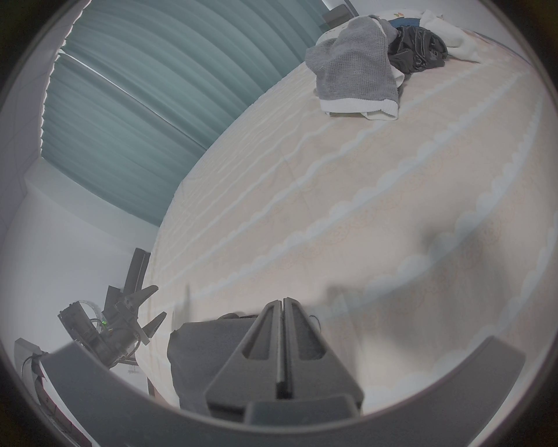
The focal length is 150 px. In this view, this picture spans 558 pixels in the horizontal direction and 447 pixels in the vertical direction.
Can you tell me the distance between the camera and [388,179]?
0.123 m

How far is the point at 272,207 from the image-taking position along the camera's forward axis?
215 mm

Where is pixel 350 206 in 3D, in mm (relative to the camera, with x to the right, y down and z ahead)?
(71, -18, 139)

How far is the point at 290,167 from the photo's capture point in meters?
0.229

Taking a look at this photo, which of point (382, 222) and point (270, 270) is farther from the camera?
point (270, 270)

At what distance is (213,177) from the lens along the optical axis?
20.17 inches

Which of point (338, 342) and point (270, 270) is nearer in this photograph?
point (338, 342)

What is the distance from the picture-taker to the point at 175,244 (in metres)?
0.486

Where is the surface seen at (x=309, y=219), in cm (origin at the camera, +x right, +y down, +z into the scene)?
(3.4, -0.5, 16.5)

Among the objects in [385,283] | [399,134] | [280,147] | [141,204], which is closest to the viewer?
[385,283]

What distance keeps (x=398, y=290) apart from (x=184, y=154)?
185.3 cm

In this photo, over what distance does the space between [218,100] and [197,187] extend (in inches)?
40.27

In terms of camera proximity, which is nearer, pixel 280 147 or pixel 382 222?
pixel 382 222

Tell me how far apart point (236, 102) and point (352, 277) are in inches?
60.99

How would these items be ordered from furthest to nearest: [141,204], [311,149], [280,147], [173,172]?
1. [141,204]
2. [173,172]
3. [280,147]
4. [311,149]

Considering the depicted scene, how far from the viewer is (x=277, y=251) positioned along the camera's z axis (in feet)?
0.576

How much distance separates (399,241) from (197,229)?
1.414 feet

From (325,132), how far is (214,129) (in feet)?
4.800

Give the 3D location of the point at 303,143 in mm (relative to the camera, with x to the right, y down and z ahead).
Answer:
(42, -138, 237)

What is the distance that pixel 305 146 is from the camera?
0.228 m

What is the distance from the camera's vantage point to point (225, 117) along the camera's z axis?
3.858 feet

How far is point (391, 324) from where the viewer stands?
0.257 feet

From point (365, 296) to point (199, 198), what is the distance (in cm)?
55.7
